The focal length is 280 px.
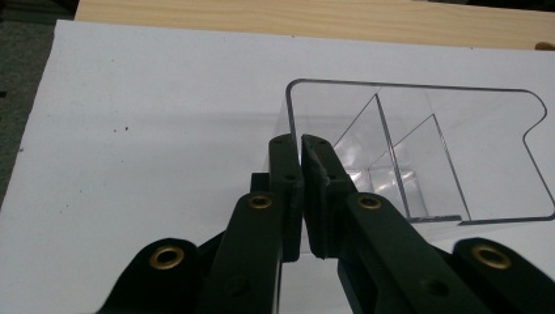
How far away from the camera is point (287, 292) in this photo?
178mm

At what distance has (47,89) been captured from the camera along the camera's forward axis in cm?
20.9

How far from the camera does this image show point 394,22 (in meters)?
0.34

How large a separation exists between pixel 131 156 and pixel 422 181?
0.733 ft

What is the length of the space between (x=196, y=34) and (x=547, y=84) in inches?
14.41

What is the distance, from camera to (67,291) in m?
0.16

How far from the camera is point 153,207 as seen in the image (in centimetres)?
18.6

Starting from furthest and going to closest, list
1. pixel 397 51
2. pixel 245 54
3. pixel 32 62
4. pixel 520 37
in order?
pixel 32 62
pixel 520 37
pixel 397 51
pixel 245 54

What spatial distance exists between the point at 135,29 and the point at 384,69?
0.23 metres

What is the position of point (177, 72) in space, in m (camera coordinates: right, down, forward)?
(-0.082, -0.070, 0.235)

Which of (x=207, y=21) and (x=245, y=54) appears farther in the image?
(x=207, y=21)

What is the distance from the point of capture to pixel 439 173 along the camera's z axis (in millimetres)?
230

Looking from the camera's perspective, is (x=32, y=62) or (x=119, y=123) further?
(x=32, y=62)

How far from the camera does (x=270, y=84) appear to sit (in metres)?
0.24

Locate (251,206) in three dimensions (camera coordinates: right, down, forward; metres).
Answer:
(-0.006, 0.013, 0.074)

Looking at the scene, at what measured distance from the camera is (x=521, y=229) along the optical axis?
0.729ft

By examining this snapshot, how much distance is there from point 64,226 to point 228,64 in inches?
6.63

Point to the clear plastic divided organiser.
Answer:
[419, 151]
